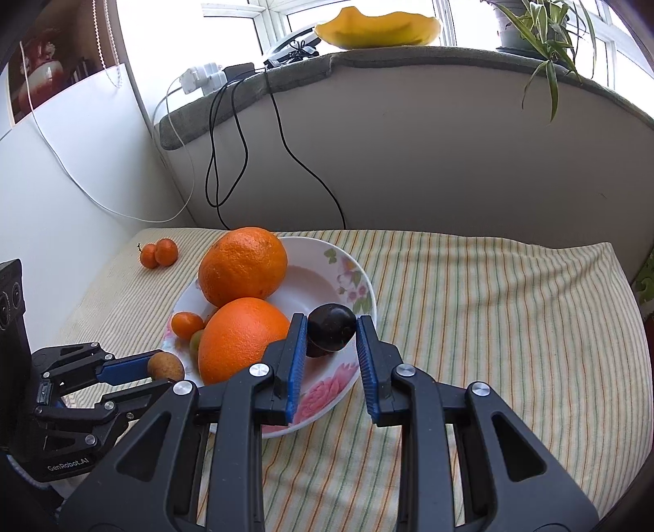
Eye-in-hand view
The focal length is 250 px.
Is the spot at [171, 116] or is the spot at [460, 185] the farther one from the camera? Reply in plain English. Of the pair the spot at [171, 116] and the spot at [460, 185], the one farther out is the spot at [171, 116].
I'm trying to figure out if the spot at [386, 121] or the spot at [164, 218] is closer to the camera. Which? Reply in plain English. Of the spot at [386, 121] and the spot at [164, 218], the lower depth value goes to the spot at [386, 121].
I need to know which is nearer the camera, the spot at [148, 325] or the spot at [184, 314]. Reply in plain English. Of the spot at [148, 325] and the spot at [184, 314], nearest the camera position is the spot at [184, 314].
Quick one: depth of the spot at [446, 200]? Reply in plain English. The z-distance from the camera to the spot at [446, 200] is 0.355 m.
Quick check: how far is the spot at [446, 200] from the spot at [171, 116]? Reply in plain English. The actual distance between the spot at [446, 200] and the spot at [171, 116] is close to 0.550 m.
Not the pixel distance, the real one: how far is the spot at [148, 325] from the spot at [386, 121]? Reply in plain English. The straight-line distance between the spot at [148, 325] and the spot at [386, 121] is 0.400 m.
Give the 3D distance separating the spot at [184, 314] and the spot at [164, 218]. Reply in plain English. In the real scene, the spot at [184, 314] and the spot at [164, 218] are separated by 0.468 m, point to point.
